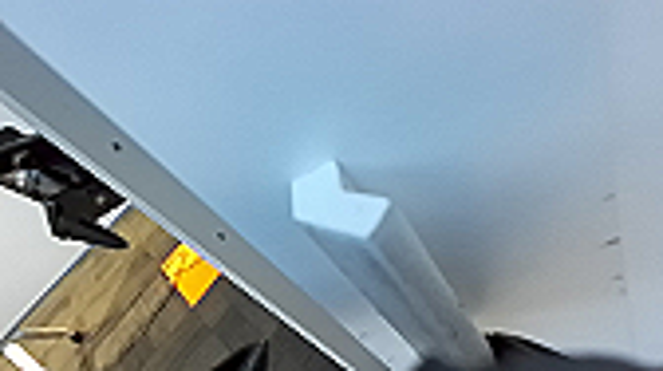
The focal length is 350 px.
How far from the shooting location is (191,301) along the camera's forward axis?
1.88 m

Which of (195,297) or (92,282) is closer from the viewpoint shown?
(195,297)

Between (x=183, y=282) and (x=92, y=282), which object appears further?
(x=92, y=282)

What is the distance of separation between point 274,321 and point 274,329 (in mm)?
33

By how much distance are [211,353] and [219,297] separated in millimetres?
280

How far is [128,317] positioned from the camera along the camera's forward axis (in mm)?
2092

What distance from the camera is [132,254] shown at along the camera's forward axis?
101.31 inches

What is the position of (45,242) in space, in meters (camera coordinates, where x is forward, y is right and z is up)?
(1.824, -1.476, -0.291)

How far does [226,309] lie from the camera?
170.2 centimetres

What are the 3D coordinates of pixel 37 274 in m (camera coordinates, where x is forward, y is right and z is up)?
(1.831, -1.524, -0.461)

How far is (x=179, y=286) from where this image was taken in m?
2.02

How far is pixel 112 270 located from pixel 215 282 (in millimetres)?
1241

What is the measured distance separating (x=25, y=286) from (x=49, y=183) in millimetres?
1966

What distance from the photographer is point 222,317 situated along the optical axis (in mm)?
1683

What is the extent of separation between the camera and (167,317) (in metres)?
1.90

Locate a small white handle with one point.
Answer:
(380, 258)

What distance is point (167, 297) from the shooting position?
202.0 cm
